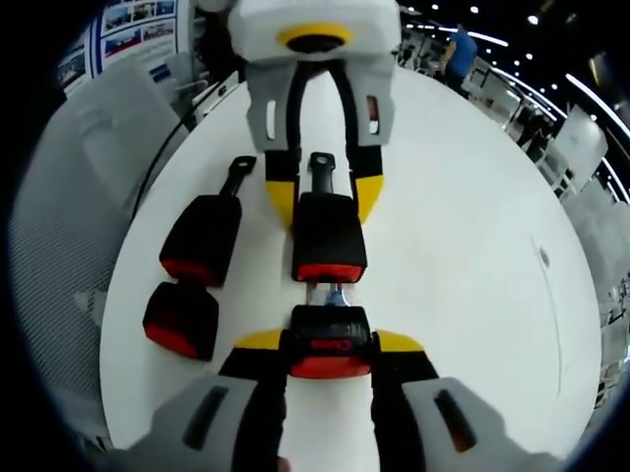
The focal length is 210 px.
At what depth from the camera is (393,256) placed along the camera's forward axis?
17.4cm

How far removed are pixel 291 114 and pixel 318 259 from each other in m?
0.095

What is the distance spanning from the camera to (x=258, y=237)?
0.169m

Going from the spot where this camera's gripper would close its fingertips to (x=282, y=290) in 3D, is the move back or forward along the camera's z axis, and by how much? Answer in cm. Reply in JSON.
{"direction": "forward", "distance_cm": 2.2}

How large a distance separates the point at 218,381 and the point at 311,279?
0.096 metres

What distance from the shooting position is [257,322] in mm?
133

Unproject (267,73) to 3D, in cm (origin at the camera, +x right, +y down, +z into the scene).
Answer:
(-3.1, -9.7, 8.9)

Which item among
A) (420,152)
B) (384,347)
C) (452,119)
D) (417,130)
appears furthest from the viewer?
(452,119)

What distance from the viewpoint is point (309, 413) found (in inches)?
4.01

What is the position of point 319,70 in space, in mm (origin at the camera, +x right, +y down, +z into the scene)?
(-1, -113, 104)

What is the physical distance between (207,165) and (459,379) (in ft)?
1.120

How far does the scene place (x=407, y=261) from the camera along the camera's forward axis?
0.173 m

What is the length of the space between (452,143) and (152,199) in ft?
1.721

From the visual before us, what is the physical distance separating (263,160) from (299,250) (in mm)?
144

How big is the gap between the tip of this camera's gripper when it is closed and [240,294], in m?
0.069

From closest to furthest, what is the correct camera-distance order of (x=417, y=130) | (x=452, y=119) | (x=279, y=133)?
1. (x=279, y=133)
2. (x=417, y=130)
3. (x=452, y=119)

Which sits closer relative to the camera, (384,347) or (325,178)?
(384,347)

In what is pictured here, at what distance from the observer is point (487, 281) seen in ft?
0.558

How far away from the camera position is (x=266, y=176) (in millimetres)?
134

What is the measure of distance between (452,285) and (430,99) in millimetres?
725

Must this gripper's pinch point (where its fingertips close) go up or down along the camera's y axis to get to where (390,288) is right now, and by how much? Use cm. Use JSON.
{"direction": "up", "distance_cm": 2.4}

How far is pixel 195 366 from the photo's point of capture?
0.107 metres

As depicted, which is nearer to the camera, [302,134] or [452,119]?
[302,134]

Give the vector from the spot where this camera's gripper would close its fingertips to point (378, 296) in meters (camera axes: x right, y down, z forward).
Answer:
(0.040, -0.019, 0.028)

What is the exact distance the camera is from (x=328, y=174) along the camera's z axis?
209 mm

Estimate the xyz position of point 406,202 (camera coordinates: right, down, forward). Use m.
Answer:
(0.093, -0.043, 0.214)

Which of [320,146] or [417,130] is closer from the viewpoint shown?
[320,146]
